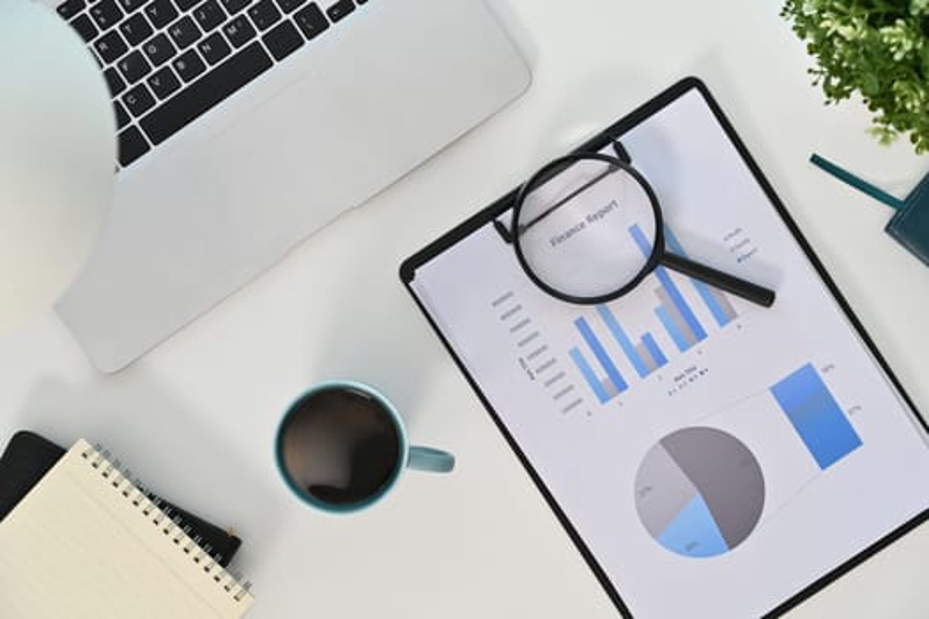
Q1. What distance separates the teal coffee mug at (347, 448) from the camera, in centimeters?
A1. 102.5 cm

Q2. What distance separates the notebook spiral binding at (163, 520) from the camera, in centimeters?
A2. 106.4 cm

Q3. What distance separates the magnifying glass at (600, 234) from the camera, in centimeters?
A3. 105.8 cm

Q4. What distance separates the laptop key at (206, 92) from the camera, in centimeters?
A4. 103.5 cm

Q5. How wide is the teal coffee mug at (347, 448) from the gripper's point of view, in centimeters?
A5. 8.0 cm

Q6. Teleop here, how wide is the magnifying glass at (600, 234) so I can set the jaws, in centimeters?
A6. 9.4 cm

